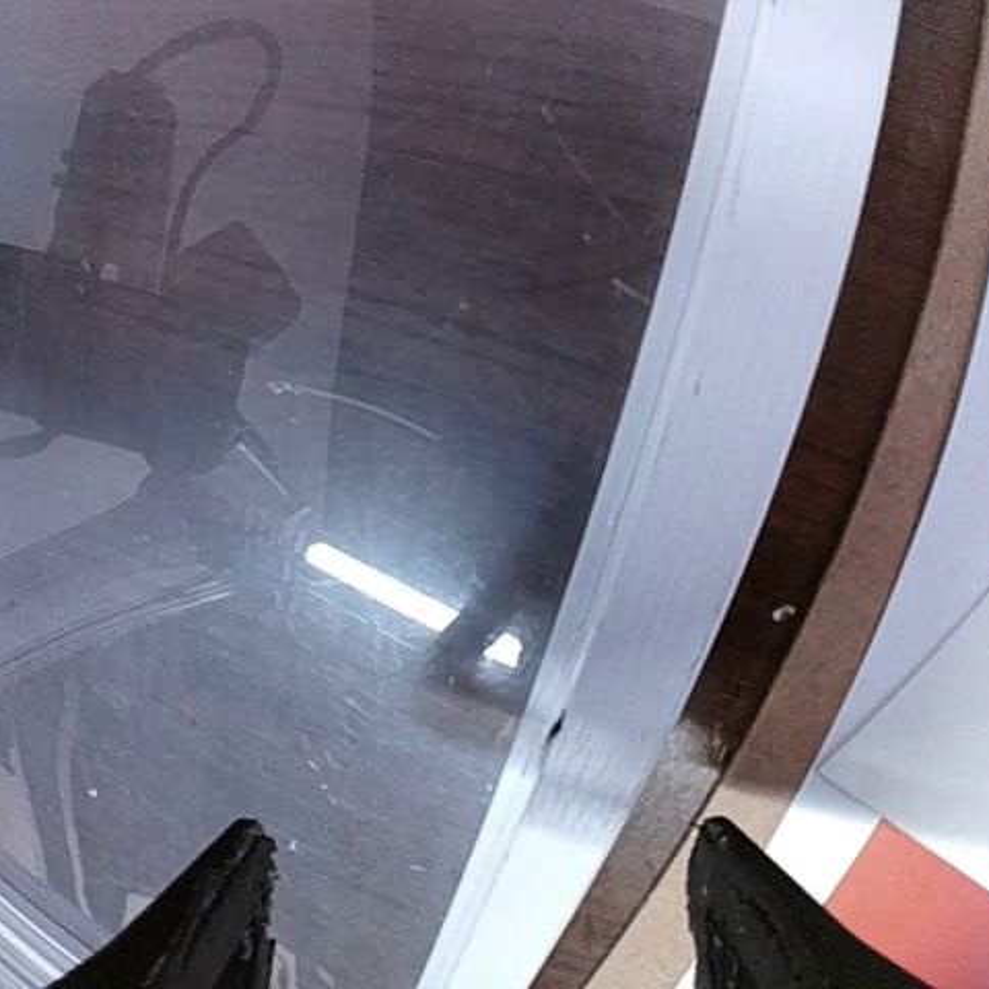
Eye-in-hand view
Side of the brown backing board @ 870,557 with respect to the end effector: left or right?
right
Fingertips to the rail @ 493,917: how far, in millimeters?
30 mm
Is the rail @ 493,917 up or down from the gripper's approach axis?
down
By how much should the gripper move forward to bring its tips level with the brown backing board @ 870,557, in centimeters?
1.4 cm
